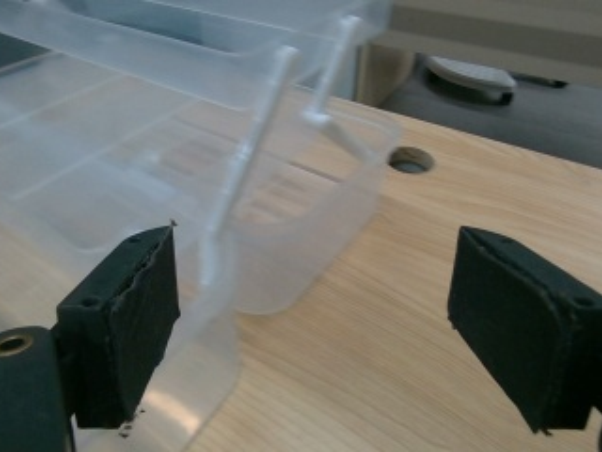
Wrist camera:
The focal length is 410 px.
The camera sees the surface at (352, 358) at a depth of 26 centimetres.
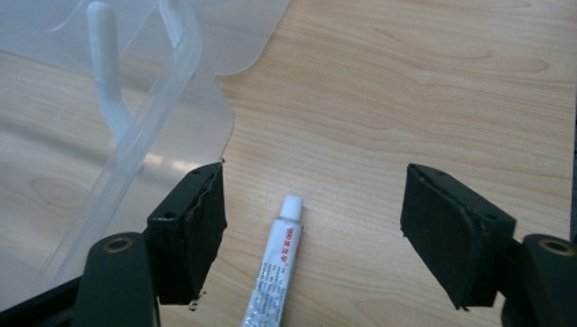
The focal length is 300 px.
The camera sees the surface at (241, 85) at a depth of 26 centimetres.
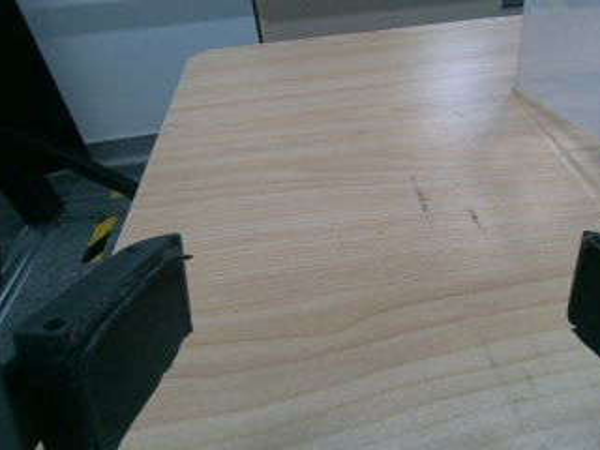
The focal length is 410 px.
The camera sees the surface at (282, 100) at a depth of 42 centimetres.
